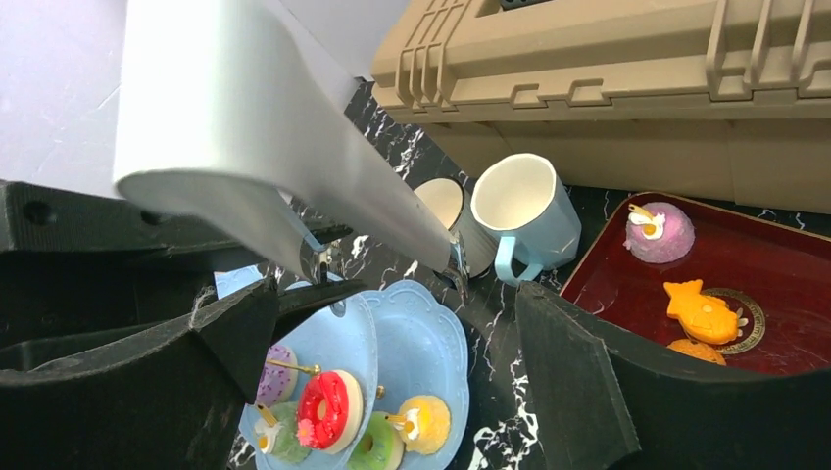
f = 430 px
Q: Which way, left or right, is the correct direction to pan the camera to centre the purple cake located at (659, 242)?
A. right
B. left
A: A
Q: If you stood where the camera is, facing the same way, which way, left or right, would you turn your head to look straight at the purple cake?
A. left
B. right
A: B
